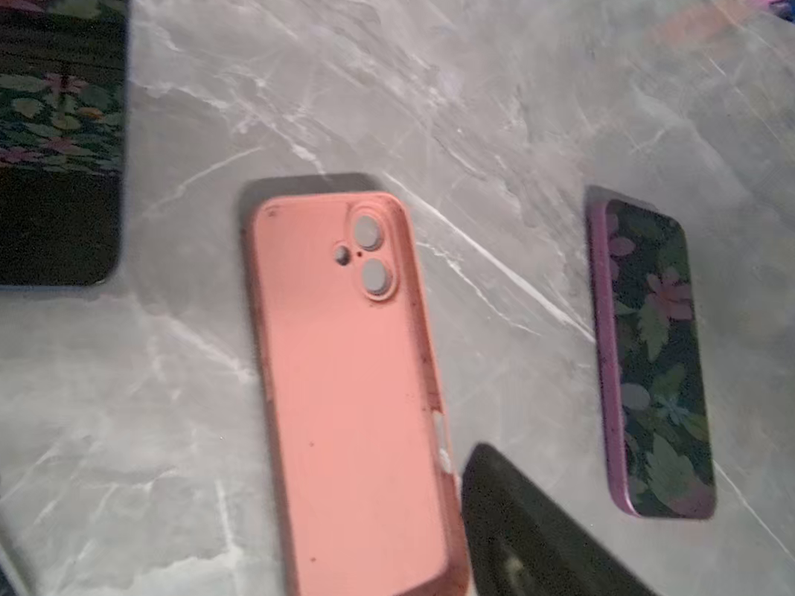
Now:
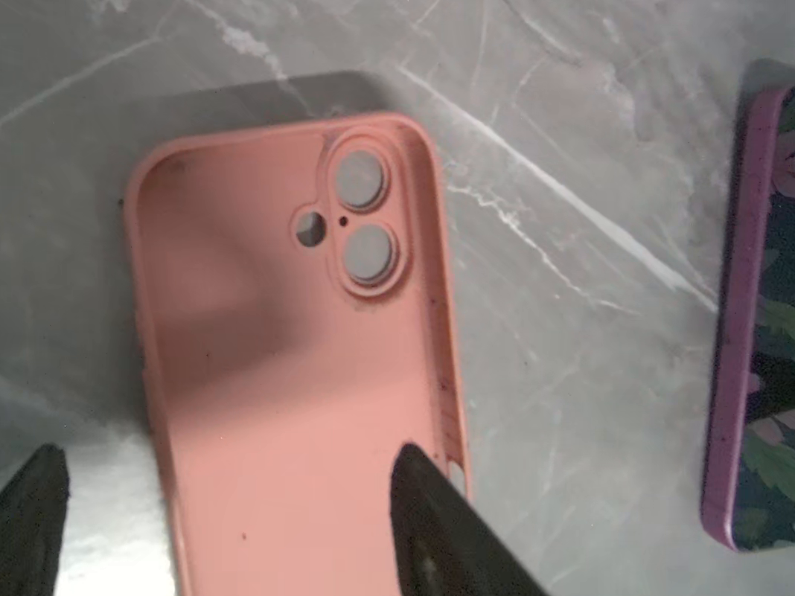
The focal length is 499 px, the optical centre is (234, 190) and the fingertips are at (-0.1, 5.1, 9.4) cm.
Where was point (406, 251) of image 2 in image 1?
[396, 275]
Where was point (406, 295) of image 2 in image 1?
[397, 301]
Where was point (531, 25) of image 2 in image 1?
[454, 156]
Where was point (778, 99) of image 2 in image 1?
[605, 205]
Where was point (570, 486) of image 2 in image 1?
[514, 452]
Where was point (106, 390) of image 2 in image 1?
[233, 337]
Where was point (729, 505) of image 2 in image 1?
[624, 479]
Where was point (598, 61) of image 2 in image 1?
[496, 178]
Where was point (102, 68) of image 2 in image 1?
[234, 160]
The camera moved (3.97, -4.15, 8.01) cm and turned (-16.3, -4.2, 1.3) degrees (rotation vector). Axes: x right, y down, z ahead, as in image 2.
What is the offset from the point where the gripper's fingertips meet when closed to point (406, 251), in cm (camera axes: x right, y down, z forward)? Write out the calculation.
Same point in image 1: (396, 275)
Lens distortion: small
With the camera's turn undone = (396, 275) rotated by (16.3, 4.2, -1.3) degrees = (437, 128)
Shift in y = 128 - 251 = -123 px
Pixels from centre = 128 - 190 = -62 px
Depth = (focal length * move down - pixels from centre * move ahead) / shift = (499 * (-4.15) - (-62) * 8.01) / (-123) = (-2070.85 - (-496.62)) / (-123) = -1574.23 / (-123) = 12.8 cm
Right of the camera = (x - centre x) * depth / focal length = (406 - 234) * 12.8 / 499 = 4.4 cm
Down from the camera = (y - centre y) * depth / focal length = (251 - 190) * 12.8 / 499 = 1.6 cm
Offset = (right, down, depth) - fingertips = (4.4, 1.6, 12.8) - (-0.1, 5.1, 9.4) = (4.5, -3.5, 3.4) cm
Between the fingers? no
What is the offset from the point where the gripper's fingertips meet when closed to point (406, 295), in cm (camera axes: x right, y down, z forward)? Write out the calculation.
Same point in image 1: (397, 301)
Lens distortion: small
With the camera's turn undone = (397, 301) rotated by (16.3, 4.2, -1.3) degrees = (436, 154)
Shift in y = 154 - 295 = -141 px
Pixels from centre = 154 - 190 = -36 px
Depth = (focal length * move down - pixels from centre * move ahead) / shift = (499 * (-4.15) - (-36) * 8.01) / (-141) = (-2070.85 - (-288.36)) / (-141) = -1782.49 / (-141) = 12.6 cm
Right of the camera ≈ 4.4 cm
Down from the camera ≈ 2.5 cm
Offset = (right, down, depth) - fingertips = (4.4, 2.5, 12.6) - (-0.1, 5.1, 9.4) = (4.5, -2.6, 3.2) cm
Between the fingers? no
